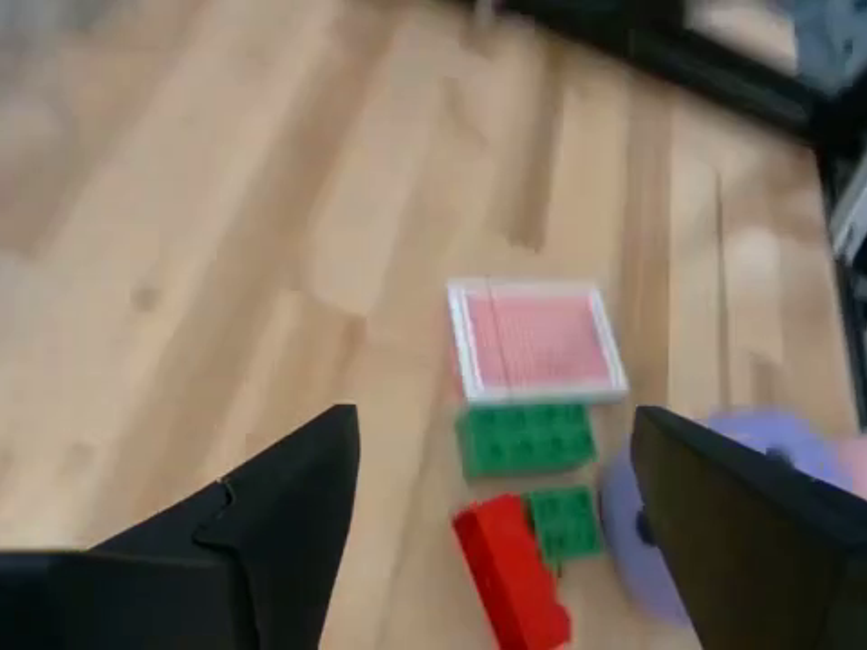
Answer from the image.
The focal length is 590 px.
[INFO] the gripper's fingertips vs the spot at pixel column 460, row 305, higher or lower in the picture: lower
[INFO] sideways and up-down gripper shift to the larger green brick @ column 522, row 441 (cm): right by 2; down by 9
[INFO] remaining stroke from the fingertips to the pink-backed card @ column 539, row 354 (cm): 18
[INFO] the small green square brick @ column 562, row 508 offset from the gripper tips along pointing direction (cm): 13
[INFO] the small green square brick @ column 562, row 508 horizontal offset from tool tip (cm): right by 4
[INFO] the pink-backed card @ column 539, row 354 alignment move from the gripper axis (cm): right by 3; down by 6
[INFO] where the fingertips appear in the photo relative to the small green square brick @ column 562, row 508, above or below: above
